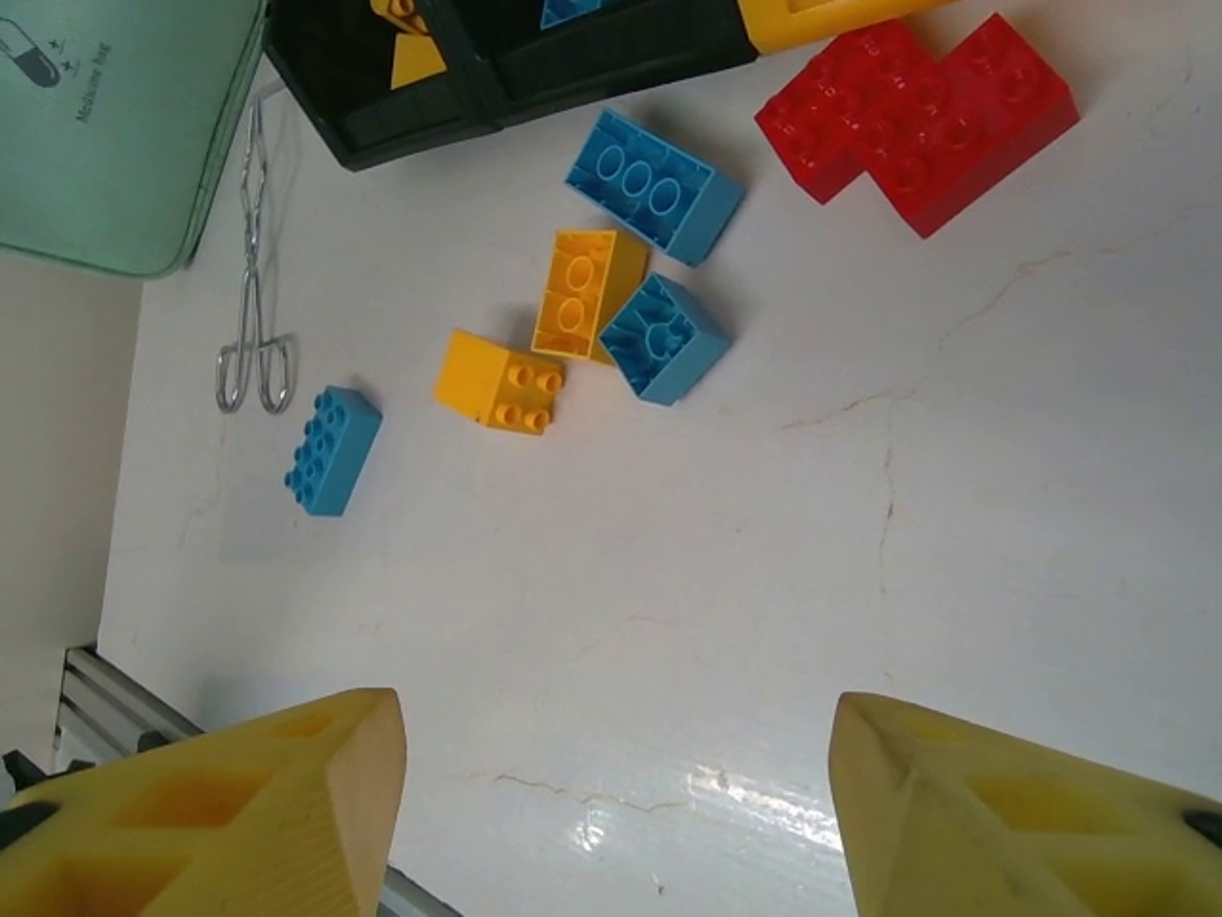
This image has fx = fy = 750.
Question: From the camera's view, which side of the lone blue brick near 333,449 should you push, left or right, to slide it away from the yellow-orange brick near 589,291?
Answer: Right

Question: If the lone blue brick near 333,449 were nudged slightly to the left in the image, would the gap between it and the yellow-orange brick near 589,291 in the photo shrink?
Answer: No

